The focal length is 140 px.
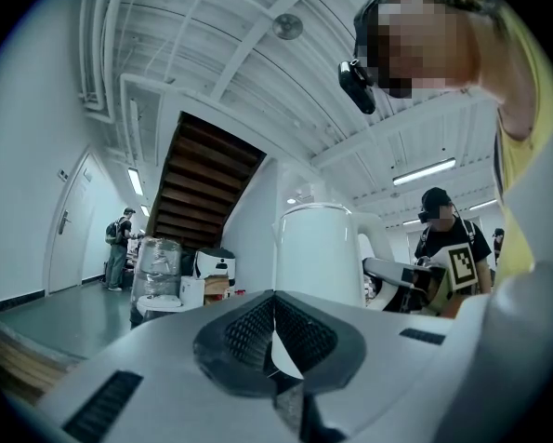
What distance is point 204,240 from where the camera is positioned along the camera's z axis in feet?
9.16

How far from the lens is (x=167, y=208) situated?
6.786 ft

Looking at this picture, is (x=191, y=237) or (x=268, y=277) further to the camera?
(x=191, y=237)

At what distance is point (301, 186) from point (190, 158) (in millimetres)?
1893

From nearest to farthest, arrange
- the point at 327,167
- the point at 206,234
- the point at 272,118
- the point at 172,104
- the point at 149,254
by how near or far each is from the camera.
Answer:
the point at 172,104, the point at 149,254, the point at 272,118, the point at 327,167, the point at 206,234

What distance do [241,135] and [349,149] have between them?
1.50m

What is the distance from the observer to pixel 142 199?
3466mm

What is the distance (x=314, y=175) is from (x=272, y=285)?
1836mm

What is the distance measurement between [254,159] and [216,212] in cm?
126.4

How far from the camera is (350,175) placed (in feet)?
8.53

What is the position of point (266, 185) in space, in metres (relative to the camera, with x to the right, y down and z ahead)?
(-0.154, -0.542, 2.080)

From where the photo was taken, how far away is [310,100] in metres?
1.33

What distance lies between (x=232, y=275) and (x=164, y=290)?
3.038 ft

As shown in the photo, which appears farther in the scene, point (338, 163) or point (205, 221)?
point (205, 221)

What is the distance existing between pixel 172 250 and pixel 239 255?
1.01 m

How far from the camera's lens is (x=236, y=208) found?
2787 mm

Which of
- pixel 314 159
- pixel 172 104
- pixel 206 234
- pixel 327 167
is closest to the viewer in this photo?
pixel 172 104

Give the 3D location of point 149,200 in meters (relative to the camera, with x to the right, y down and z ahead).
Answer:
(-4.343, -0.706, 3.779)

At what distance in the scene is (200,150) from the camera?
1.70m

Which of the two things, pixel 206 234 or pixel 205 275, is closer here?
pixel 205 275

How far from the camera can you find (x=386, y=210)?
12.973ft

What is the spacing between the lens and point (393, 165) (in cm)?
210.1

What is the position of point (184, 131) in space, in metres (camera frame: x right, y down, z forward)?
(-1.215, -1.191, 1.466)
